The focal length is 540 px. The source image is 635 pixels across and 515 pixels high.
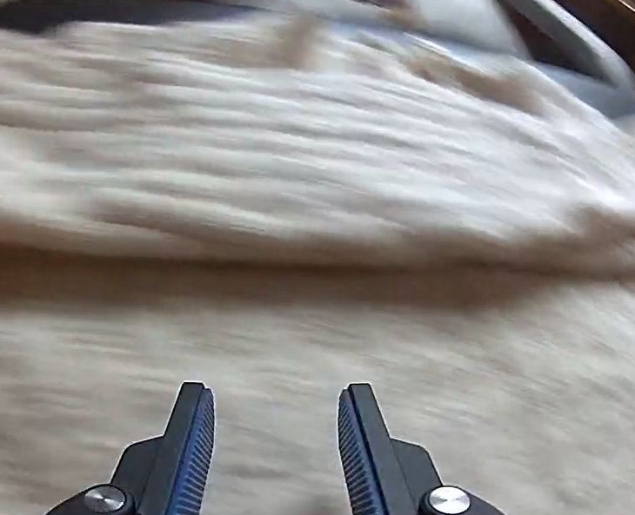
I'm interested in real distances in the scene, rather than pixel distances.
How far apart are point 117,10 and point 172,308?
0.296 metres

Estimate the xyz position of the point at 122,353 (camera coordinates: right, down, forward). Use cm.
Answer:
(-5.7, 2.9, 14.9)

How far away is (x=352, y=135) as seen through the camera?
23.6 cm

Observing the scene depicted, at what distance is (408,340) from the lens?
182mm

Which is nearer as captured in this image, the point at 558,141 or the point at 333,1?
the point at 558,141

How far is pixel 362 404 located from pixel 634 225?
21.4 cm

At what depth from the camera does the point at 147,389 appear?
0.470ft

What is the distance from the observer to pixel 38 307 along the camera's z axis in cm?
15.1

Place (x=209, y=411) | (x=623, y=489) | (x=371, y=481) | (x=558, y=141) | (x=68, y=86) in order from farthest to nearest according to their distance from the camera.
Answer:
1. (x=558, y=141)
2. (x=68, y=86)
3. (x=623, y=489)
4. (x=209, y=411)
5. (x=371, y=481)

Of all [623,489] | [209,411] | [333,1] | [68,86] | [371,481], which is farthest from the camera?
[333,1]

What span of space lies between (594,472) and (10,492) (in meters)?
0.178

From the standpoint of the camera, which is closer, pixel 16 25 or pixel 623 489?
pixel 623 489

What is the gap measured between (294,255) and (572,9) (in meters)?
1.359

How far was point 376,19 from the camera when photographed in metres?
0.686

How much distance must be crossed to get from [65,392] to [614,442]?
183mm

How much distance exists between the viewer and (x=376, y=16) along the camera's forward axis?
0.686m

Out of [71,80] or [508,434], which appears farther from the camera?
[71,80]

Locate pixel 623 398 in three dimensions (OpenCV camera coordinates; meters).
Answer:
(0.121, 0.055, 0.181)

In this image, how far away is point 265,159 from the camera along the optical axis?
0.688ft

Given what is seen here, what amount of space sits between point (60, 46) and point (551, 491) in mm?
287

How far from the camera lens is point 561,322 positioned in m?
0.207

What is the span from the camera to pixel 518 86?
1.134 ft

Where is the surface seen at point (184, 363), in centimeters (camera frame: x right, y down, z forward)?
(-3.9, 3.1, 15.3)
